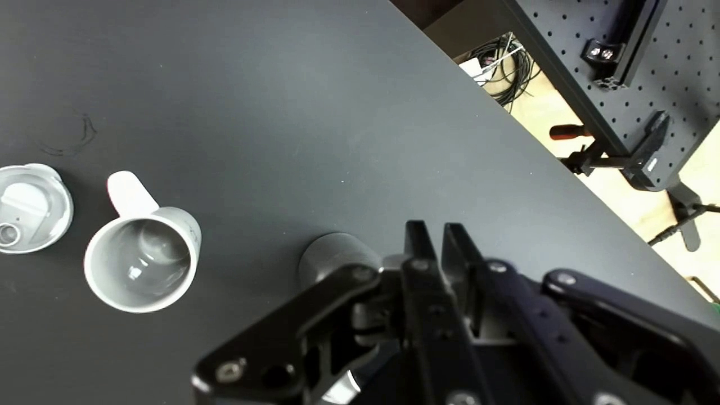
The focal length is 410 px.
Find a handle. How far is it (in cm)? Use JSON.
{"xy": [133, 201], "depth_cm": 36.2}
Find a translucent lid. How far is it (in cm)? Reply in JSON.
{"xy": [36, 201], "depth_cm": 41.8}
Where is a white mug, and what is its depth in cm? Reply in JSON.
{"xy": [143, 249], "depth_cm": 45.2}
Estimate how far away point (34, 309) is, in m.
0.441
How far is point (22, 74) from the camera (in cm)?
41.4
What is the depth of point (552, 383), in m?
0.079
